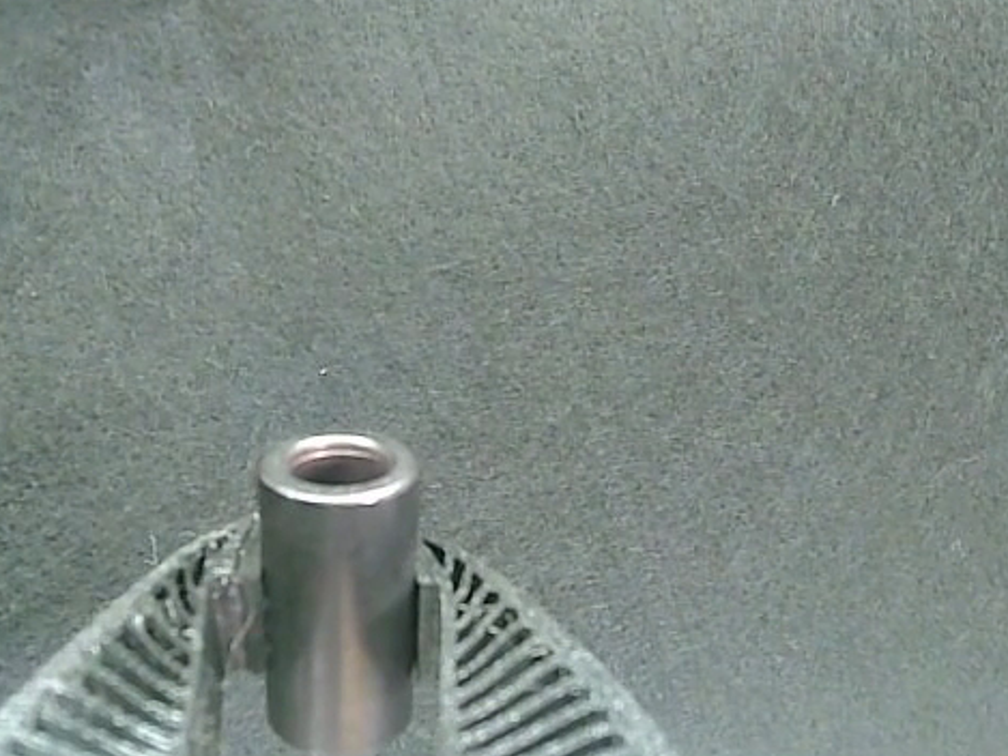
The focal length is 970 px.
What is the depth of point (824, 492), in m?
0.23
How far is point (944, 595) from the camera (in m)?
0.23
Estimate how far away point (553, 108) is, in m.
0.24
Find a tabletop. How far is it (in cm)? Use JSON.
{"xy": [712, 217], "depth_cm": 24.0}
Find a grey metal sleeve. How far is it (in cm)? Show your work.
Location: (340, 591)
Opposite edges: (264, 596), (416, 597)
Size in the image = sqrt((416 - 264)^2 + (597 - 596)^2) = 152 px
Physical size ≈ 1.9 cm
Depth = focal length * physical size / size in the image = 970 * 1.9 / 152 = 12.1 cm
